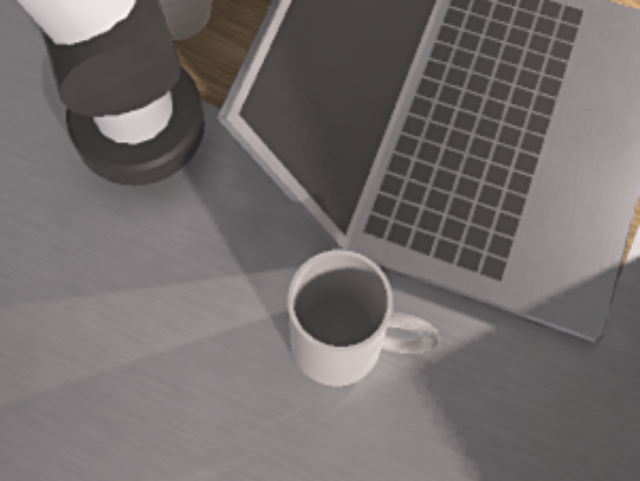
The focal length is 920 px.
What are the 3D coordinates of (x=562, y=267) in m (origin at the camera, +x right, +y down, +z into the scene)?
(0.186, 0.020, 0.721)

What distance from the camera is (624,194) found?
0.743 m

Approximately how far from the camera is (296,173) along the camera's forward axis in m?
0.652

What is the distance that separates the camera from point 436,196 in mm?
739

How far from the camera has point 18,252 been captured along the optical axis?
28.82 inches

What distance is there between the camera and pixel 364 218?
0.733 meters

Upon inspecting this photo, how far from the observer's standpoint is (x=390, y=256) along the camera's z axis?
722 mm

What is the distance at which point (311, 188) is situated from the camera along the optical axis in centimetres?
67.0

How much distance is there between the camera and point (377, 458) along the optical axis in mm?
682

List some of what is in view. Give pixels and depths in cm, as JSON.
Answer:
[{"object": "laptop", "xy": [451, 101], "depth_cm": 76.9}]

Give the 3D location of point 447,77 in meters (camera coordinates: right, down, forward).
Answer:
(0.108, -0.138, 0.777)
